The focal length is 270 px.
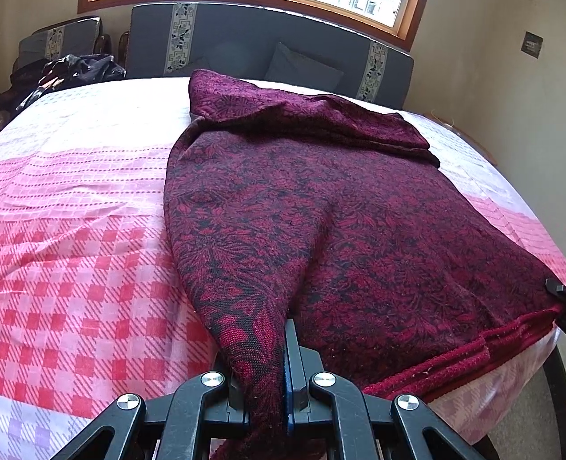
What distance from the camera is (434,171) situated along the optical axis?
0.396 metres

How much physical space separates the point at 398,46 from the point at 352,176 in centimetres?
169.1

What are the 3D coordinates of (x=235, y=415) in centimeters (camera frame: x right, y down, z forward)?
(-1.3, 5.3, 6.6)

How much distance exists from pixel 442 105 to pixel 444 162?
5.179 ft

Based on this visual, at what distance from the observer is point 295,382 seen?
3.09 inches

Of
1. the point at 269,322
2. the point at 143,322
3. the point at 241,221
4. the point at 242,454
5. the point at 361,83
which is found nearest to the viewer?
the point at 242,454

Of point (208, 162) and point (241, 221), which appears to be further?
point (208, 162)

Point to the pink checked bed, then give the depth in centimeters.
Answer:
(42, 273), 14.0 centimeters

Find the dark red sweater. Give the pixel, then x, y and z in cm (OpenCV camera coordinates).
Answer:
(331, 220), at (3.9, -0.8, 22.0)

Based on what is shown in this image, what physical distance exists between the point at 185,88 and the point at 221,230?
449mm

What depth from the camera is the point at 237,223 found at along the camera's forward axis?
0.180 m

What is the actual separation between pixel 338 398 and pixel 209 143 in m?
0.263

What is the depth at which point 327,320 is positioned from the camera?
153mm

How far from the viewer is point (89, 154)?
25.9cm

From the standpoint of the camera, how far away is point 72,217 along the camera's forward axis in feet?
0.608

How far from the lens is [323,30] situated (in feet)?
3.677

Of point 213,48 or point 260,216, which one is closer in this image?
point 260,216

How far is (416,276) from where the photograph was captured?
0.195 meters

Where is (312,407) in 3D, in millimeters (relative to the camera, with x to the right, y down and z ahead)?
(10, 52, 69)
